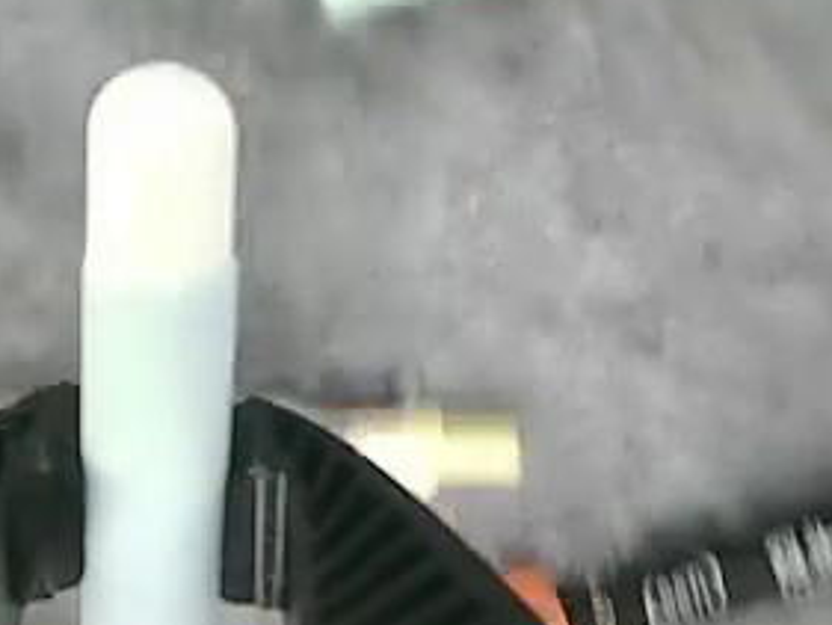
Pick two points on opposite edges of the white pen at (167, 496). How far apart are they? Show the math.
Physical size ≈ 1.2 cm
Opposite edges: (88, 495), (224, 498)
Size in pixels = √((224 - 88)² + (498 - 495)²) = 136 px
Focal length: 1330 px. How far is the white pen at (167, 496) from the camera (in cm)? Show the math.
Distance = focal length × physical size / size in pixels = 1330 × 1.2 / 136 = 11.7 cm
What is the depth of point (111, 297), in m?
0.112
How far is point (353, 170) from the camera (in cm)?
15.6
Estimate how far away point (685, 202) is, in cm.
15.9
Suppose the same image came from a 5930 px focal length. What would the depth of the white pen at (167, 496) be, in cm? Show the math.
Distance = focal length × physical size / size in pixels = 5930 × 1.2 / 136 = 52.3 cm
